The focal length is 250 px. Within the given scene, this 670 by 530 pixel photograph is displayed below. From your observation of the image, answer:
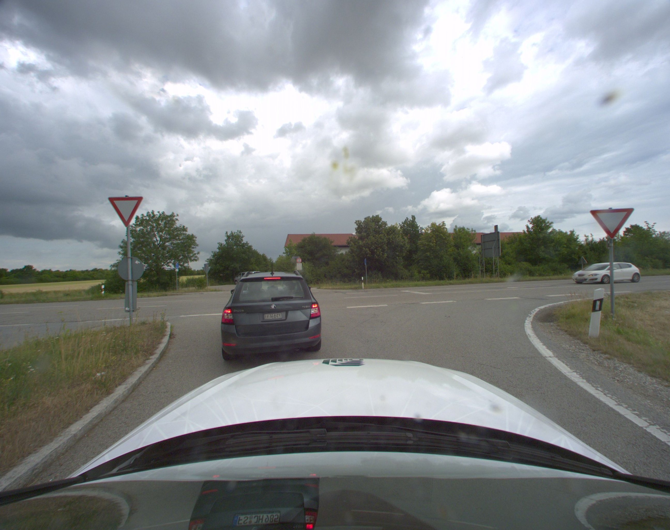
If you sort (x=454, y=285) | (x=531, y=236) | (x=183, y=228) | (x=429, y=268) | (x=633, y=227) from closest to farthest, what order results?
(x=454, y=285) → (x=183, y=228) → (x=429, y=268) → (x=531, y=236) → (x=633, y=227)

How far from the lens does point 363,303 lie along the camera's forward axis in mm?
10750

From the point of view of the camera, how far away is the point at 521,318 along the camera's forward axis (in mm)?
6810

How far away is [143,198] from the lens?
623 centimetres

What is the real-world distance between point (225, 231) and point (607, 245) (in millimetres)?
57302

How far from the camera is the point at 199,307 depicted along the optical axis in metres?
11.6

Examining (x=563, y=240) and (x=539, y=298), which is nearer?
(x=539, y=298)

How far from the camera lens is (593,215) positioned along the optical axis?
6.14 metres

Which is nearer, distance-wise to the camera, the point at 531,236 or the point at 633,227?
the point at 531,236

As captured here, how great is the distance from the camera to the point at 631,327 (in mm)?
5497

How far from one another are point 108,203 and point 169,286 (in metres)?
24.0

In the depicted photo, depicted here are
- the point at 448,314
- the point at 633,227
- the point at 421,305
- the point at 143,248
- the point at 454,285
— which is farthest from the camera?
the point at 633,227

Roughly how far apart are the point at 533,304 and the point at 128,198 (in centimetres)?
1276

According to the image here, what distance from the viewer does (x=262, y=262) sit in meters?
69.8

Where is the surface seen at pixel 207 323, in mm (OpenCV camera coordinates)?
(-3842, 1721, 7284)

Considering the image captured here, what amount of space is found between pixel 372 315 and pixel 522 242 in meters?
37.5

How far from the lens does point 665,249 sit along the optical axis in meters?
36.6

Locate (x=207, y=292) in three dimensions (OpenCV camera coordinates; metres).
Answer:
(-12.88, 2.78, 24.37)

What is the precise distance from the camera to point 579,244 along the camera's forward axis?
1388 inches

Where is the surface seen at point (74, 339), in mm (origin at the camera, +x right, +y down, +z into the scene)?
(-5208, 1477, 4925)

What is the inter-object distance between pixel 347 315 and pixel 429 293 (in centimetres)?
806

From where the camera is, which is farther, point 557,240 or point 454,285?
point 557,240

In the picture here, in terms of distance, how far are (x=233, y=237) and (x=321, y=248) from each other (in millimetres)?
17467
